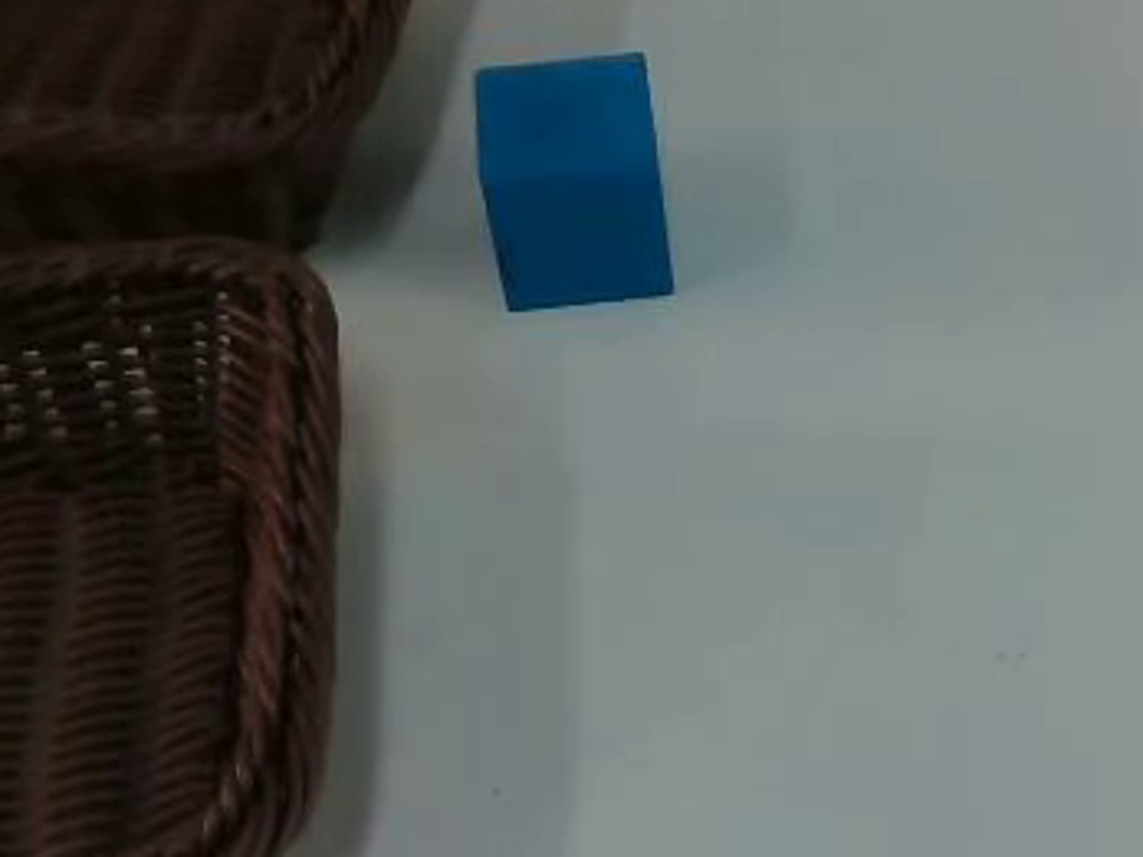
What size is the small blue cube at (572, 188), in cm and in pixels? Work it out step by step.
Physical size: about 6.6 cm
Opposite edges: (558, 64), (585, 302)
Size in pixels = sqrt((585 - 558)^2 + (302 - 64)^2) = 240 px
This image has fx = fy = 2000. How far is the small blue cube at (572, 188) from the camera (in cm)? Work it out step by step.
Depth = focal length * physical size / size in pixels = 2000 * 6.6 / 240 = 55.0 cm
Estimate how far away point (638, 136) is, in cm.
54.5
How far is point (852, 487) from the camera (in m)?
0.524
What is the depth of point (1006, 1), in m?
0.659
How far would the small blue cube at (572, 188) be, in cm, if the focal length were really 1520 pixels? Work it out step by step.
Depth = focal length * physical size / size in pixels = 1520 * 6.6 / 240 = 41.8 cm
